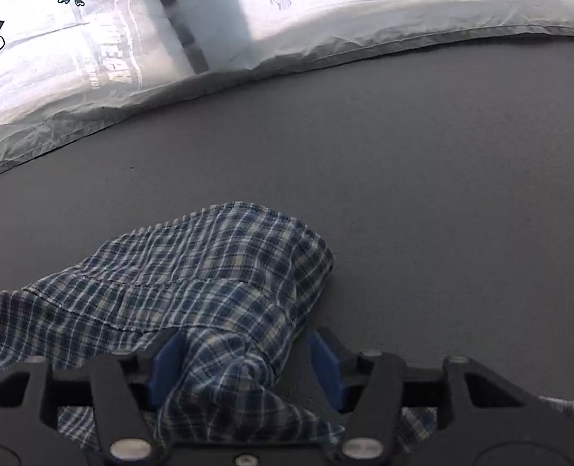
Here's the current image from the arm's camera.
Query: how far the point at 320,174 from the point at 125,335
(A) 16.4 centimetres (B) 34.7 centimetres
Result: A
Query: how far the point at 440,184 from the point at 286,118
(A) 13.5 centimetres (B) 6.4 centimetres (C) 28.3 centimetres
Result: A
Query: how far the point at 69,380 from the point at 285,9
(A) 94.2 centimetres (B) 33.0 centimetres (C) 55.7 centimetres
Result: B
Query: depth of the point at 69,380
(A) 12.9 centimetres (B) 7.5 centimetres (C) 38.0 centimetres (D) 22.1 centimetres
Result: B
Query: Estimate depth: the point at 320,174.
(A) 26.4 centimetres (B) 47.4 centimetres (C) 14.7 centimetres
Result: A
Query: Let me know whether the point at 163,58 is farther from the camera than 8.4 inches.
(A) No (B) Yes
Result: B
